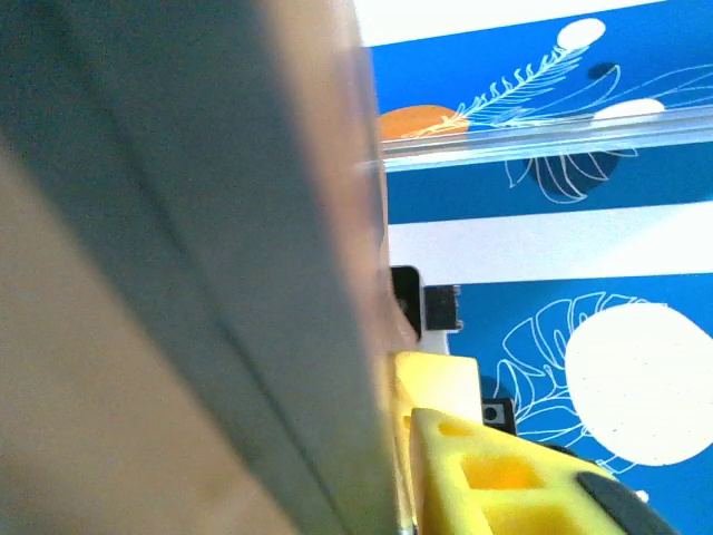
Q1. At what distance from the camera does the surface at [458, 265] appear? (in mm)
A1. 743 millimeters

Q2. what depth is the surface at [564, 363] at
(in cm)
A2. 68.3 centimeters

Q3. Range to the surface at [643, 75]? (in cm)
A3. 57.8 centimeters

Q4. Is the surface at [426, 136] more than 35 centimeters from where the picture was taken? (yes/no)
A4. yes

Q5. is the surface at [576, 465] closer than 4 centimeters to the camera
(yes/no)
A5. no

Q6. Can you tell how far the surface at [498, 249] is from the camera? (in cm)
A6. 73.4 centimeters

